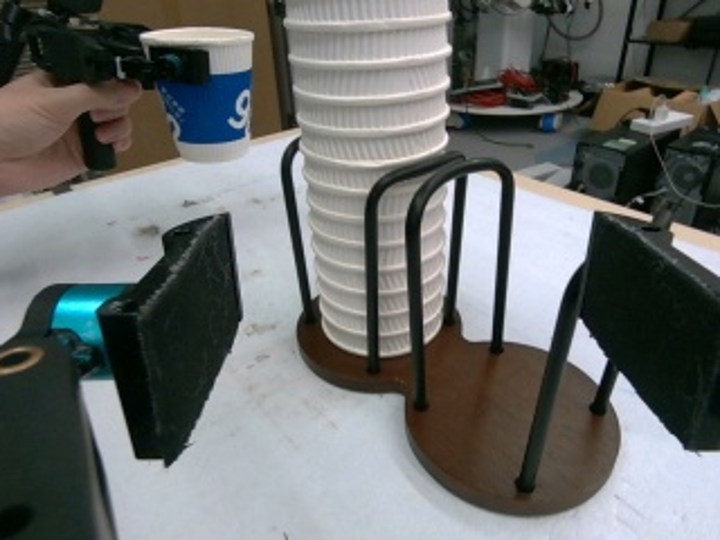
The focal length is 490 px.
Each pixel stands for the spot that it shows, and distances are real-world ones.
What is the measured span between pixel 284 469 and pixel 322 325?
0.094 m

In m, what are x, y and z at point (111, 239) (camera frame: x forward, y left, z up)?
(0.471, 0.237, 0.029)

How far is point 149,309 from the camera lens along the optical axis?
0.236 feet

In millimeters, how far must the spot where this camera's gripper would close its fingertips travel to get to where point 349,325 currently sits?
175

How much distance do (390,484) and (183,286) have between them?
18.4 centimetres

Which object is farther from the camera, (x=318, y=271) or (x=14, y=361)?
(x=318, y=271)

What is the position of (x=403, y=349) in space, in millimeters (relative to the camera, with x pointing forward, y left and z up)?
(290, -26, -47)

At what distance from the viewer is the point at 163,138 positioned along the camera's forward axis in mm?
1947

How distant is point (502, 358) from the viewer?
28.5 centimetres

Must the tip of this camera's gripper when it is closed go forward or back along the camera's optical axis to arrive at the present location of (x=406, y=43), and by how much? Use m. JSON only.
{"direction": "forward", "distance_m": 0.096}

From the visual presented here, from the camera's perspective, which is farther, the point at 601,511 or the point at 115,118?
the point at 115,118

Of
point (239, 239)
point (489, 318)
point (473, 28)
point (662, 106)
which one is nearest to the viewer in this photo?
point (489, 318)

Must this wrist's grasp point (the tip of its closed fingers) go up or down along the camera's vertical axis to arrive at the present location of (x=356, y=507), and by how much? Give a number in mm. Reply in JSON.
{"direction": "down", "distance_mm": 102}

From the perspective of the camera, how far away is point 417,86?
21.9cm

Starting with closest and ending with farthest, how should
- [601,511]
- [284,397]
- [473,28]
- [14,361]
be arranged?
1. [14,361]
2. [601,511]
3. [284,397]
4. [473,28]

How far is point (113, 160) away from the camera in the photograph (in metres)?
0.408

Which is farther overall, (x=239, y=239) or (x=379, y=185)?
(x=239, y=239)

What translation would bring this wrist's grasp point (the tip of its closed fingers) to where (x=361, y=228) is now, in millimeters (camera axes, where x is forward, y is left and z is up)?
(136, 11, 27)

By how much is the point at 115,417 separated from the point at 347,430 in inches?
5.20

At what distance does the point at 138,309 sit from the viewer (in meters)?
0.070

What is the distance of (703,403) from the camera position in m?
0.074

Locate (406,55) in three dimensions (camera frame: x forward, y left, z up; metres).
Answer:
(0.210, -0.020, 0.093)

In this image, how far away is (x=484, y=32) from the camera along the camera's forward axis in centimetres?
317.3

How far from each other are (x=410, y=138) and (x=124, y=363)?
18.3 centimetres

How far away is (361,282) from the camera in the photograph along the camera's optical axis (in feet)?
0.867

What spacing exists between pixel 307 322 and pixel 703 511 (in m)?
0.228

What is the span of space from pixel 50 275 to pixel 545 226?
43.8 centimetres
